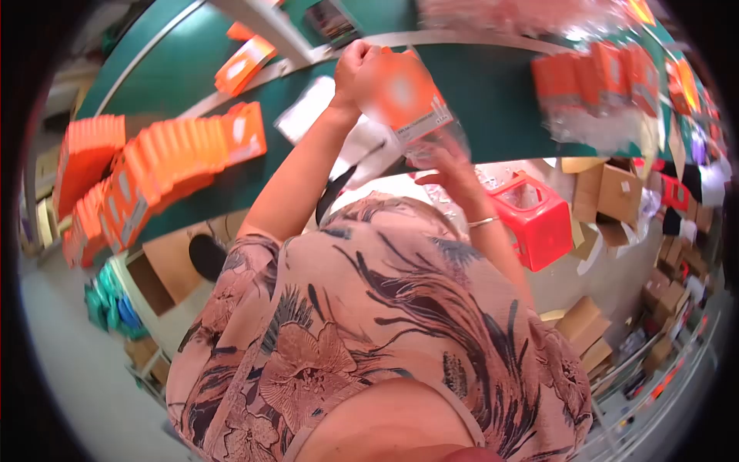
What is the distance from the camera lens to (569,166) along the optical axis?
4.142 ft

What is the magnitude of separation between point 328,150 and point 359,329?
8.76 inches

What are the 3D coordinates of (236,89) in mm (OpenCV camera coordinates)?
(-341, -352, 407)

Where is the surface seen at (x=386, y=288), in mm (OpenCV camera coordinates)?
(7, 47, 208)

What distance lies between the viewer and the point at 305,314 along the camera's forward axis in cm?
15.7

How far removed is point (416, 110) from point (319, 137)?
14.4 cm

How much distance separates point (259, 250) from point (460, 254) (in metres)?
0.228

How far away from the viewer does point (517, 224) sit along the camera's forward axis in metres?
0.967

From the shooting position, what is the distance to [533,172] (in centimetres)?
135.3

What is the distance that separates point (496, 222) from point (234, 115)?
0.601m

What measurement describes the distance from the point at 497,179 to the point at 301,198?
4.665 feet

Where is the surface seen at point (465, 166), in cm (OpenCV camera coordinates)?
(14.0, -11.4, 35.5)

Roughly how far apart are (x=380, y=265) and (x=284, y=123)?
0.427 meters

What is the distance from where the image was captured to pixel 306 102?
0.440 m

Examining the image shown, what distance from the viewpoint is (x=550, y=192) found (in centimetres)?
112.2

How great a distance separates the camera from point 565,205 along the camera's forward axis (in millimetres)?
883

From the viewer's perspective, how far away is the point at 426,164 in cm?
36.7

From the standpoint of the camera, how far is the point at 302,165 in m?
0.283
